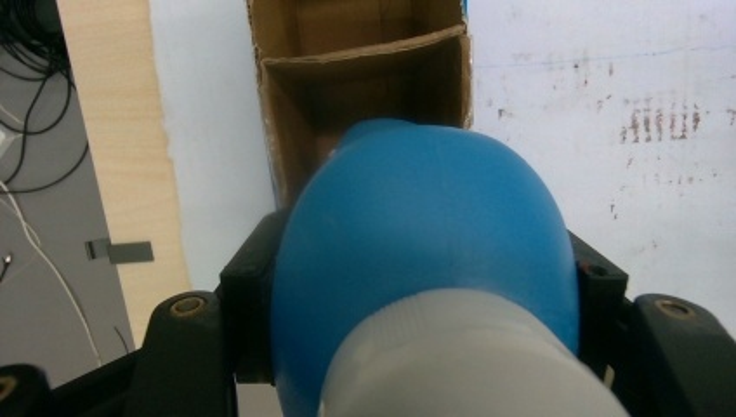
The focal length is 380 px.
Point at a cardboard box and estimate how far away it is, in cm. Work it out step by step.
Location: (361, 59)
Edge pixels: (262, 103), (469, 77)
Apparent size = √((469 − 262)² + (103 − 77)²) = 209 px
Actual size ≈ 9.9 cm
Depth = focal length × actual size / apparent size = 380 × 9.9 / 209 = 18.0 cm
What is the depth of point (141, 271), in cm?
39.0
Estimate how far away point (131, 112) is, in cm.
35.5
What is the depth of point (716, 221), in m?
0.362
